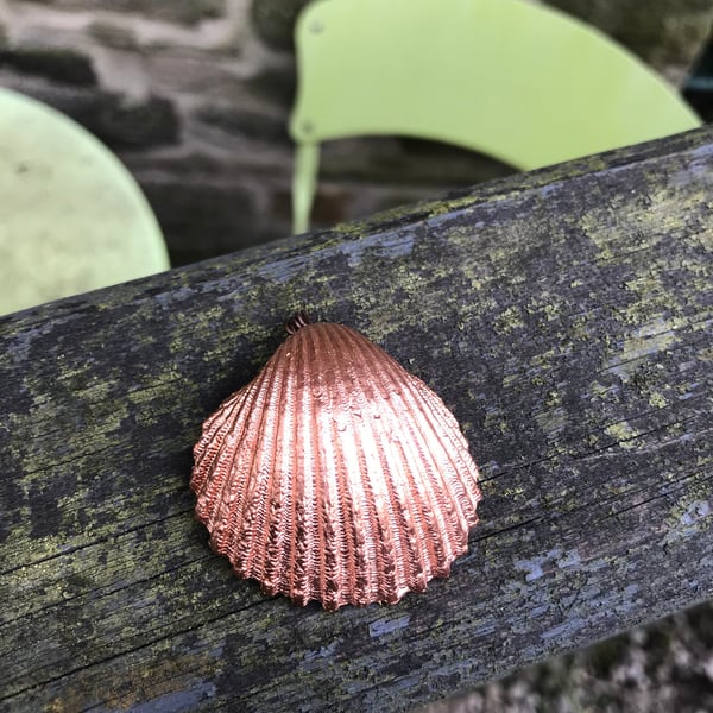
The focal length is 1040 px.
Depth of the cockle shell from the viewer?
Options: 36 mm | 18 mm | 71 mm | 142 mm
142 mm
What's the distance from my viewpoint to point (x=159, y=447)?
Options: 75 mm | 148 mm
148 mm
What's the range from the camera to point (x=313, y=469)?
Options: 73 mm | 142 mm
142 mm
